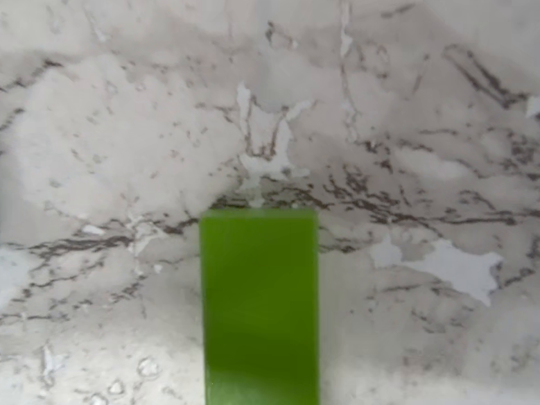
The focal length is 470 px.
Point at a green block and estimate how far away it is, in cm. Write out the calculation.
Location: (257, 244)
Opposite edges: (204, 338), (317, 336)
Span in pixels = √((317 − 204)² + (338 − 336)²) = 113 px
Physical span ≈ 2.8 cm
Distance = focal length × physical span ÷ span in pixels = 470 × 2.8 ÷ 113 = 11.6 cm
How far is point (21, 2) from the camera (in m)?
0.132
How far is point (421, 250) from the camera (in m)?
0.124
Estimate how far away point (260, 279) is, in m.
0.116
